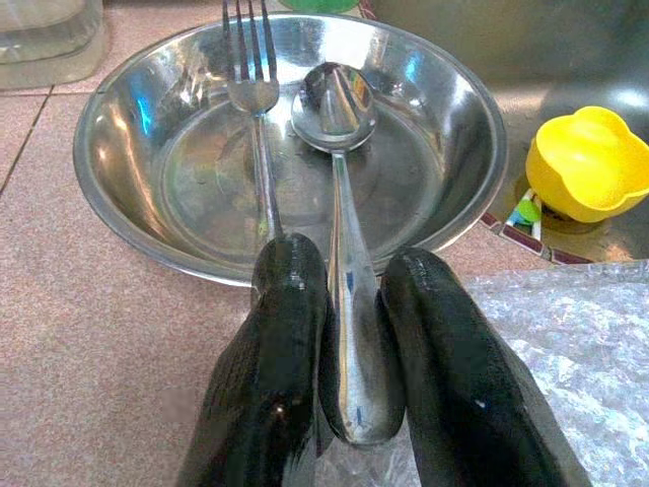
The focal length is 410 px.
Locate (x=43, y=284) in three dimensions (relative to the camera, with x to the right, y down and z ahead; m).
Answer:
(-0.104, 0.015, 0.149)

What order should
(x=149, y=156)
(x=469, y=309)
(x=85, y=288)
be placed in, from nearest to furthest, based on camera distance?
(x=469, y=309) → (x=85, y=288) → (x=149, y=156)

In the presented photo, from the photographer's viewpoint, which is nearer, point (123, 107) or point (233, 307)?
point (233, 307)

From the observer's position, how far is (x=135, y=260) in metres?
0.157

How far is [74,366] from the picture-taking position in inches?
5.21

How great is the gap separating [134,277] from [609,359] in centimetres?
15.9

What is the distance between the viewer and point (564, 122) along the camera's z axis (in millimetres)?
371

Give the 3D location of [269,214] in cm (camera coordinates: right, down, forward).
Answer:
(-2.4, -1.2, 16.8)

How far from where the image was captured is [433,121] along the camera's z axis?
0.613ft

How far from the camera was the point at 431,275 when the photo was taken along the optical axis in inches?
3.18

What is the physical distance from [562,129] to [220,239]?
34.7 cm

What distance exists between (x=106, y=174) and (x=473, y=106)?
0.147 meters

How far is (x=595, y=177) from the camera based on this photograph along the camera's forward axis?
34.4 centimetres

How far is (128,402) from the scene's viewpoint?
127 mm

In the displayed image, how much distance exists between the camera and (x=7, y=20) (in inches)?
7.65

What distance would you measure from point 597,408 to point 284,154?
148 millimetres

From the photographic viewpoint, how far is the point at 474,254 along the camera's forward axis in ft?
0.535

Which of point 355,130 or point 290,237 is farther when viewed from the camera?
point 355,130

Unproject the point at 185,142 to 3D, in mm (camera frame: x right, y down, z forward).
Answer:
(-63, -45, 182)

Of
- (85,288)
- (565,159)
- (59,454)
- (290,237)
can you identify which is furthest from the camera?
(565,159)

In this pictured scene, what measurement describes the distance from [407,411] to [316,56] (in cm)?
17.9

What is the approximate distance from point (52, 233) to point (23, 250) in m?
0.011

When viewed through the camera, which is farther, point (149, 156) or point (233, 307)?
point (149, 156)
